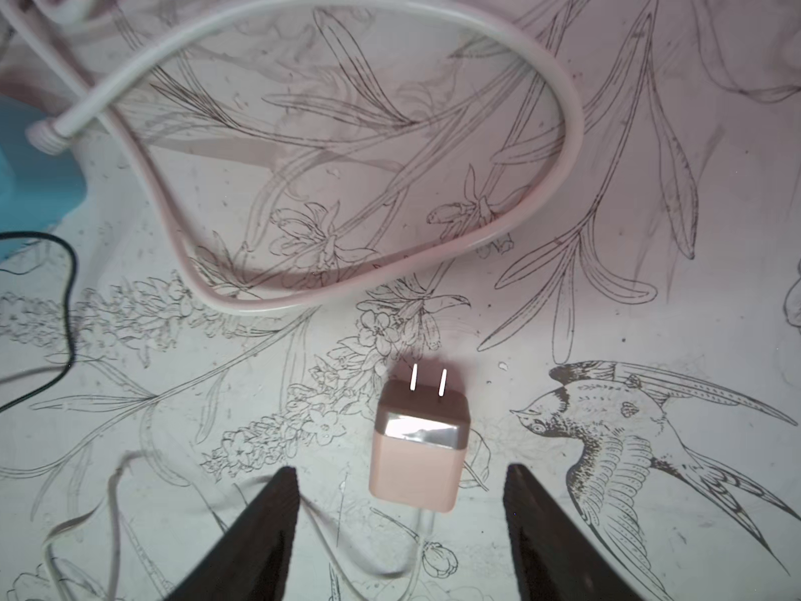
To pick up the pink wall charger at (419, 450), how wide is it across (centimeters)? 4.1
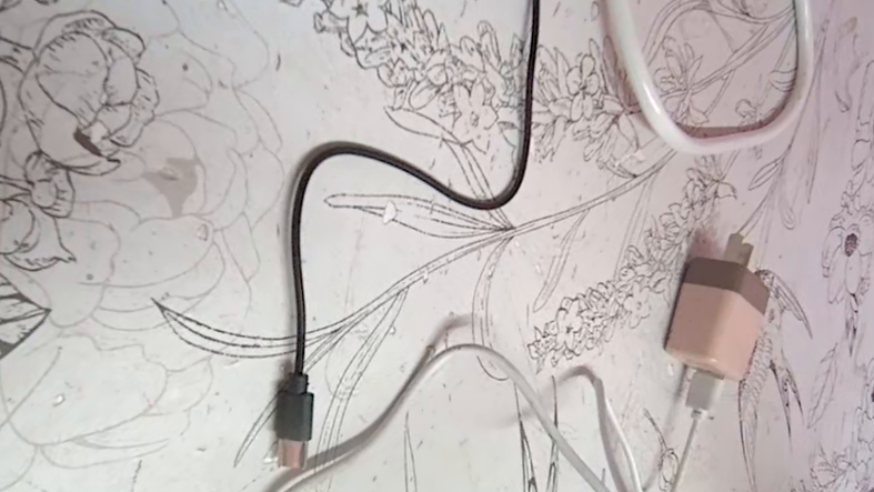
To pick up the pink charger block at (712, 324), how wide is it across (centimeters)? 4.0
